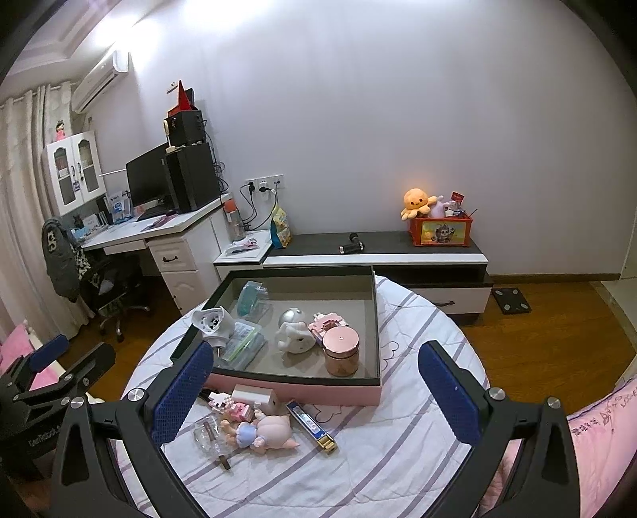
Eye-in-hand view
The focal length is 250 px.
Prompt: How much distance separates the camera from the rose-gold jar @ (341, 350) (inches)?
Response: roughly 10.9 in

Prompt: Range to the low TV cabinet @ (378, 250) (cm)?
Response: roughly 122.9 cm

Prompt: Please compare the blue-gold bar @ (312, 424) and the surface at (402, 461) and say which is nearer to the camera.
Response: the surface at (402, 461)

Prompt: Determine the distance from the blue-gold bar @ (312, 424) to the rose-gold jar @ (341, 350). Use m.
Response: roughly 0.094 m

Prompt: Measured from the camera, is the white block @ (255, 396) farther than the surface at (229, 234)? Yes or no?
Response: no

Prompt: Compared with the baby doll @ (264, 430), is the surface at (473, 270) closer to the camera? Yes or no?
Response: no

